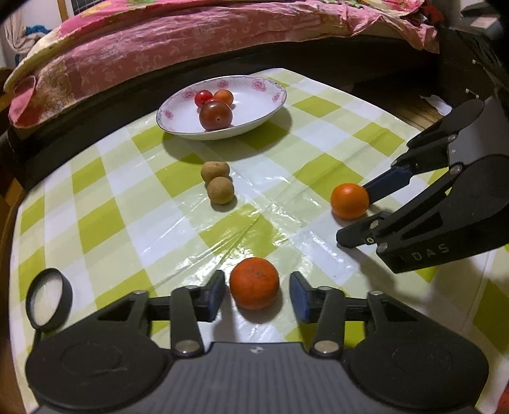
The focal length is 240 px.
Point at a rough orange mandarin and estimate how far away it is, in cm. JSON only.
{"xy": [254, 283], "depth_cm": 14.3}
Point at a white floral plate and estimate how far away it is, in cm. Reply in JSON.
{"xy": [254, 104], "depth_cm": 32.4}
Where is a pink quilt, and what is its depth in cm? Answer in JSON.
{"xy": [190, 40], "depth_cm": 31.6}
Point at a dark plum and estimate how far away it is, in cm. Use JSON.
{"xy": [215, 115], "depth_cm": 26.2}
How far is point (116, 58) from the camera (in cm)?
26.4
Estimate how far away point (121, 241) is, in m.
0.199
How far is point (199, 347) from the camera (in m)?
0.058
